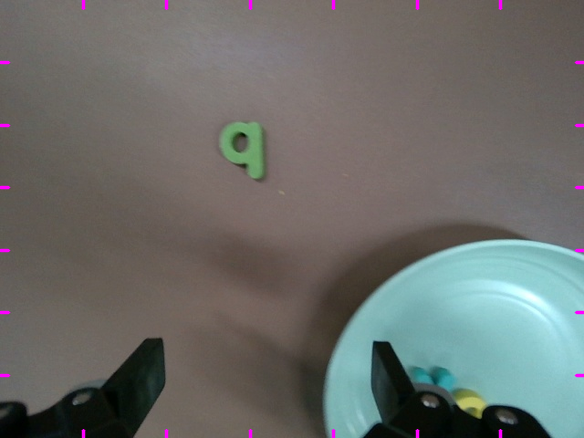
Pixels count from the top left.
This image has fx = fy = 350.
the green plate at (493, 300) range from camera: 0.21 m.
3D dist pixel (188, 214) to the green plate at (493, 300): 0.20 m.
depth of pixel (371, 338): 0.22 m.
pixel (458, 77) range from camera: 0.20 m.
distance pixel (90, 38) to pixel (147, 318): 0.18 m.
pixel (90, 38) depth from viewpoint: 0.21 m.
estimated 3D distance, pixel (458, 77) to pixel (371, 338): 0.16 m.
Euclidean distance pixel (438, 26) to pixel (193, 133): 0.15 m.
